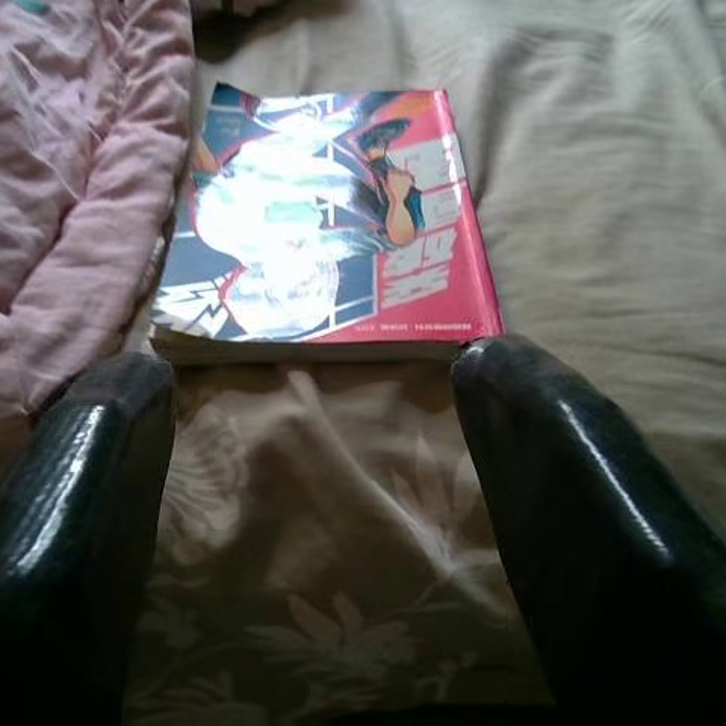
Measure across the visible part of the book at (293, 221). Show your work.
Real size ≈ 14.8 cm
Opposite edges: (178, 224), (476, 217)
Apparent size = √((476 - 178)² + (224 - 217)²) = 298 px
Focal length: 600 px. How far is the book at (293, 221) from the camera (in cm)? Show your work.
Depth = focal length × real size / apparent size = 600 × 14.8 / 298 = 29.8 cm
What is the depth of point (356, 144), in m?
0.346
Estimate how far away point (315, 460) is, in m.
0.238
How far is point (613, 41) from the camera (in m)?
0.413
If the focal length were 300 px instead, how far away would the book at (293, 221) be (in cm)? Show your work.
Depth = focal length × real size / apparent size = 300 × 14.8 / 298 = 14.9 cm
